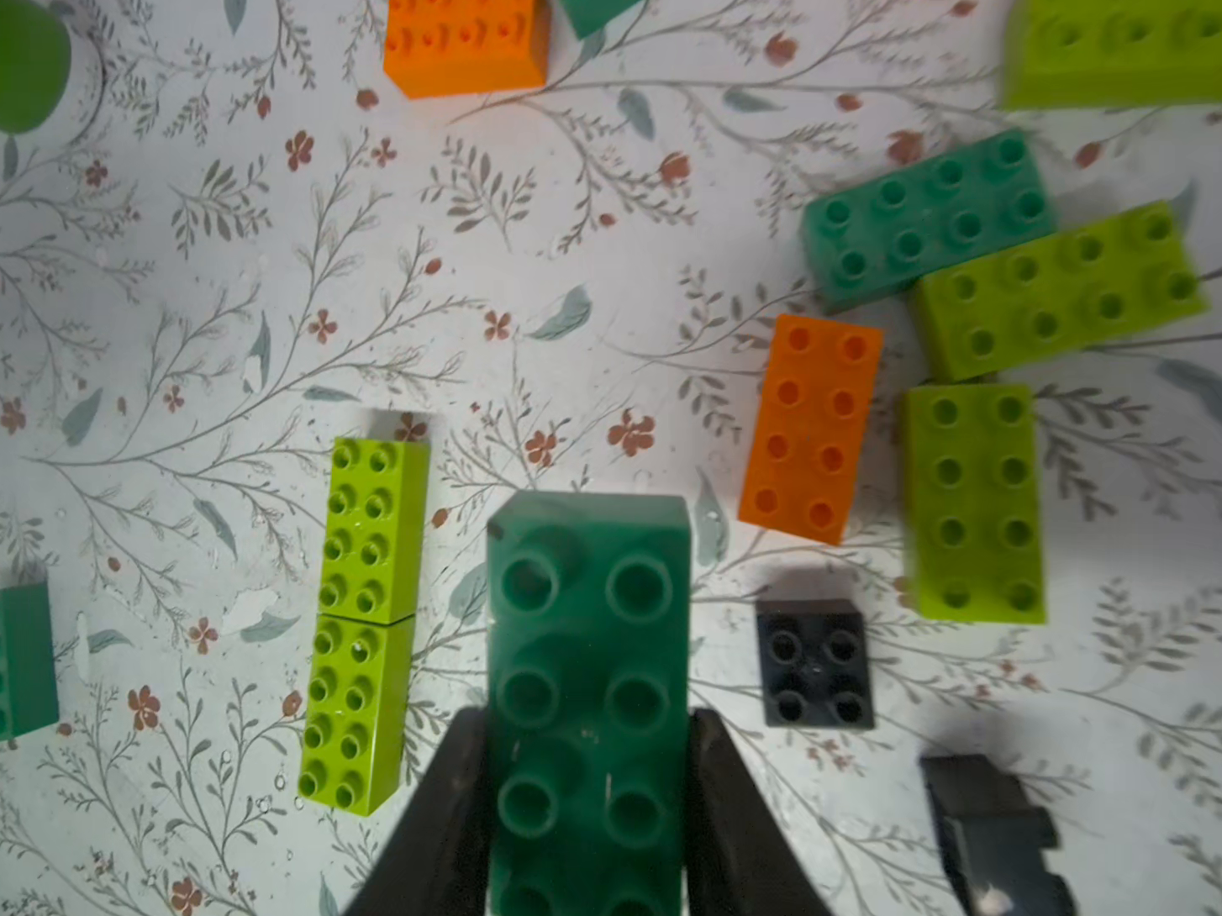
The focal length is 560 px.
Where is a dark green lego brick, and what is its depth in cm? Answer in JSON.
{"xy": [586, 555], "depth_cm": 8.9}
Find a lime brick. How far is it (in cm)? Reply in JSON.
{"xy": [966, 425], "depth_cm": 16.3}
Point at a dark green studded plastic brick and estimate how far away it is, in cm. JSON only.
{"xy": [2, 656], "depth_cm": 26.1}
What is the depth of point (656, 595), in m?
0.087
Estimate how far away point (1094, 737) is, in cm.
16.7
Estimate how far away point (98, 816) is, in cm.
26.4
